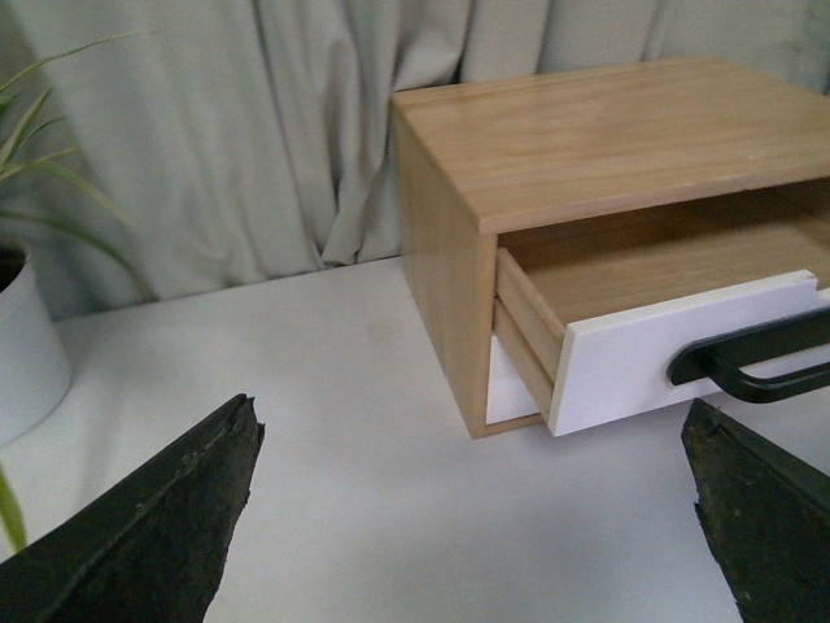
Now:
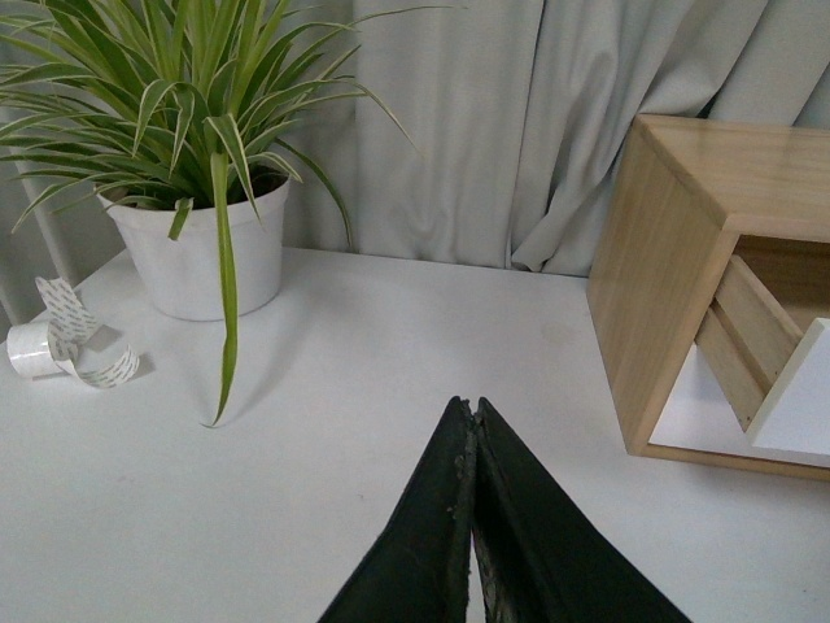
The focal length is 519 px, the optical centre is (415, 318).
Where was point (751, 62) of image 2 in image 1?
[481, 21]
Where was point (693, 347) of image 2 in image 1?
[493, 337]
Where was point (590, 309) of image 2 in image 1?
[411, 290]
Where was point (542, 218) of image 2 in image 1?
[337, 213]
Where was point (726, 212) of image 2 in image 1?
[479, 215]
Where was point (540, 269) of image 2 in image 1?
[354, 260]
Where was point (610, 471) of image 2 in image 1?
[460, 464]
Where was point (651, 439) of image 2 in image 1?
[487, 421]
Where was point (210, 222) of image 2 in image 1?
out of view
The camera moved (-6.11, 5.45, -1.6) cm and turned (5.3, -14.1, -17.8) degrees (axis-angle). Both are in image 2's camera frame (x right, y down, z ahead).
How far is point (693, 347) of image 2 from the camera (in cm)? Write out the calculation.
Match in image 1: (493, 337)
Lens distortion: small
With the camera's turn undone = (493, 337) rotated by (-5.3, 14.1, 17.8) degrees = (613, 434)
Disparity in y = 434 - 347 = 87 px
Pixels from centre = 434 - 318 = 116 px
Depth = (focal length * move down - pixels from centre * move ahead) / disparity = (519 * 5.45 - 116 * (-1.6)) / 87 = (2828.55 - (-185.6)) / 87 = 3014.15 / 87 = 34.6 cm
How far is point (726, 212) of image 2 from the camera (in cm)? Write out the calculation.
Match in image 1: (479, 215)
Lens distortion: small
With the camera's turn undone = (479, 215) rotated by (-5.3, 14.1, 17.8) degrees = (635, 304)
Disparity in y = 304 - 212 = 92 px
Pixels from centre = 304 - 318 = -14 px
Depth = (focal length * move down - pixels from centre * move ahead) / disparity = (519 * 5.45 - (-14) * (-1.6)) / 92 = (2828.55 - 22.4) / 92 = 2806.15 / 92 = 30.5 cm
